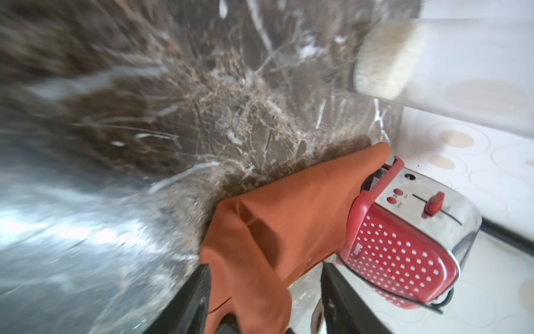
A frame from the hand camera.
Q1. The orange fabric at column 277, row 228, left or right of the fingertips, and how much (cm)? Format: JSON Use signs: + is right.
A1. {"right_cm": 1.1}

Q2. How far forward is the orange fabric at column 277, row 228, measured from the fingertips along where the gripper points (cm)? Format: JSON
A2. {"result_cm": 6.2}

